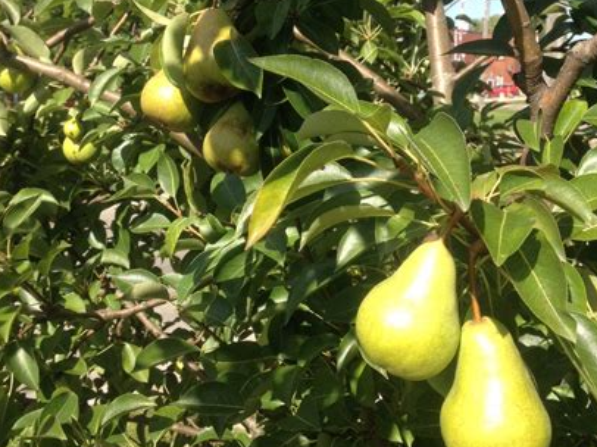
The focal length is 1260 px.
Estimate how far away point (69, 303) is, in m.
1.307
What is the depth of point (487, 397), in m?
0.697
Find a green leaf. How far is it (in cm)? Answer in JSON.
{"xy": [288, 184], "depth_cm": 67.2}
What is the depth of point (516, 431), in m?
0.691
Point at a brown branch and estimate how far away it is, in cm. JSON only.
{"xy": [371, 78], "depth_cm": 115.2}
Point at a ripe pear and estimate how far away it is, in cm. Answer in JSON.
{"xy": [494, 409], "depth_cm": 69.4}
